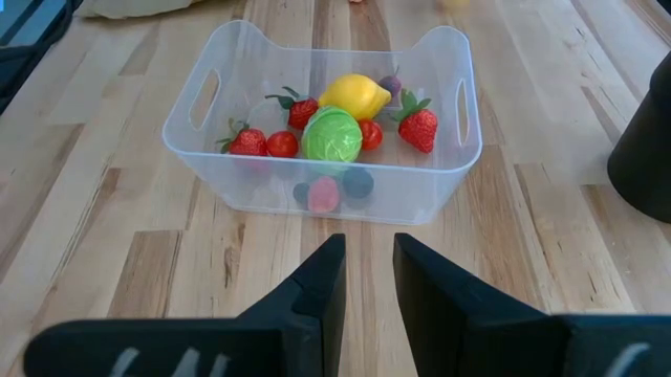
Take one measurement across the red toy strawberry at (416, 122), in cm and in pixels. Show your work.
True size ≈ 4.1 cm
Edges: (410, 143), (423, 99)
Apparent size = √((423 - 410)² + (143 - 99)²) = 46 px
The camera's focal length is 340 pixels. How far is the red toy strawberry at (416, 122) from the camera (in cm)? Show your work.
Depth = focal length × true size / apparent size = 340 × 4.1 / 46 = 30.3 cm
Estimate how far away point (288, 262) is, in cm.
24.9
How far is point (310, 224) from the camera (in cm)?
26.5
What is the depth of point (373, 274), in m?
0.242
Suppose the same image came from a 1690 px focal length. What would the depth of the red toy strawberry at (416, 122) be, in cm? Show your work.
Depth = focal length × true size / apparent size = 1690 × 4.1 / 46 = 150.6 cm
